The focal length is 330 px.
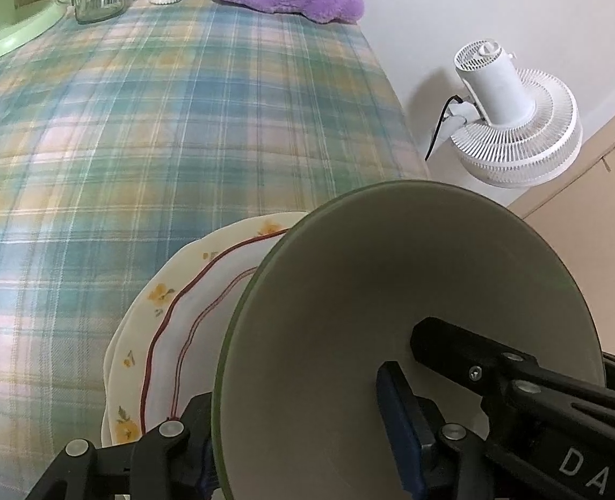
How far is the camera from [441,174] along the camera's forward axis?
0.994m

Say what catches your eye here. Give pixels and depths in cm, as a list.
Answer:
- white floor fan (513, 120): 48.0 cm
- plaid-clothed table (94, 147): 21.5 cm

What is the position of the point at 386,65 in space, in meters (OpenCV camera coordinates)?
(0.164, -0.392, 0.607)

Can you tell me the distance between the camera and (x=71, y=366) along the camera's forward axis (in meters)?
0.146

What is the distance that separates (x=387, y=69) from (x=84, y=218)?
0.645 meters

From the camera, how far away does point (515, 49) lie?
0.531 m

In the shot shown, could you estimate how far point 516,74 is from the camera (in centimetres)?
42.5

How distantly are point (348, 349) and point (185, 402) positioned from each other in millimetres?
74

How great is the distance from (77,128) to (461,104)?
22.96 inches

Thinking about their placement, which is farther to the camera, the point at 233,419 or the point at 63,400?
the point at 63,400

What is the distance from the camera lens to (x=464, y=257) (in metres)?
0.108

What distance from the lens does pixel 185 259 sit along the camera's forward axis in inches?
6.08

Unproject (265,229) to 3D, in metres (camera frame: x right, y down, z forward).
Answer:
(-0.022, -0.011, 0.173)

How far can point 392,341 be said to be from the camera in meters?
0.118

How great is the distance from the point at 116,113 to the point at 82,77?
8.8 centimetres

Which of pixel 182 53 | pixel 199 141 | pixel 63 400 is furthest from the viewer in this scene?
pixel 182 53

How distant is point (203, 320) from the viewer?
0.458 feet
